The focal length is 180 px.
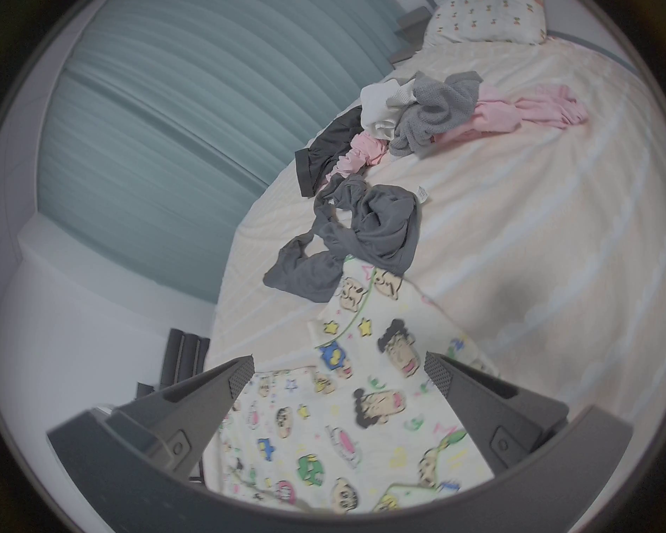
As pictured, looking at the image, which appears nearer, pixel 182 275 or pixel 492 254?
pixel 492 254

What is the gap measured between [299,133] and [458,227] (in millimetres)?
1300

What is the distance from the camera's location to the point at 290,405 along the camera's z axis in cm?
23.5

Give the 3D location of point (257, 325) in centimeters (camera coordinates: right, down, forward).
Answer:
(-18.7, 14.6, 41.6)

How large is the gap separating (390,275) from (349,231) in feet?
0.252

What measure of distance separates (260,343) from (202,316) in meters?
2.079

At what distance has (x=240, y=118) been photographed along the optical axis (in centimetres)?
90.3

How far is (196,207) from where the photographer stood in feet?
4.081

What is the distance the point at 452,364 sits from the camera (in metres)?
0.064

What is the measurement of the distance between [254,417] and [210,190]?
1.501 meters

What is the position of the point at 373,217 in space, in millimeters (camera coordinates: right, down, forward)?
(58, -71, 254)

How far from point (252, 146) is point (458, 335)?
56.66 inches

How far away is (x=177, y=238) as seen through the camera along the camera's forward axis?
136.0 cm

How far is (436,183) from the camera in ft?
0.754

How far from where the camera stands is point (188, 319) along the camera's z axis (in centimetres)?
169.3

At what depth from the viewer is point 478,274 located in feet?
0.495

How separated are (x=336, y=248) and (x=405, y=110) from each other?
10.06 inches

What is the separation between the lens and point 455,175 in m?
0.210

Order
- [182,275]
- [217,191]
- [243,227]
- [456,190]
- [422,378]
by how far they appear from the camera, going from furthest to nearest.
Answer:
1. [182,275]
2. [217,191]
3. [243,227]
4. [456,190]
5. [422,378]

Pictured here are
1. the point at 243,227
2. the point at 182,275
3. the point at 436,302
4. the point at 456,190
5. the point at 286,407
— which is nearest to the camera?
the point at 436,302

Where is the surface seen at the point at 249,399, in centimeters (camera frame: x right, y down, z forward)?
(-17.8, 28.2, 31.2)

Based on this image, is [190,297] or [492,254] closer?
[492,254]

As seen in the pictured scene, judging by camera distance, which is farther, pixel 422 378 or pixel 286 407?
pixel 286 407
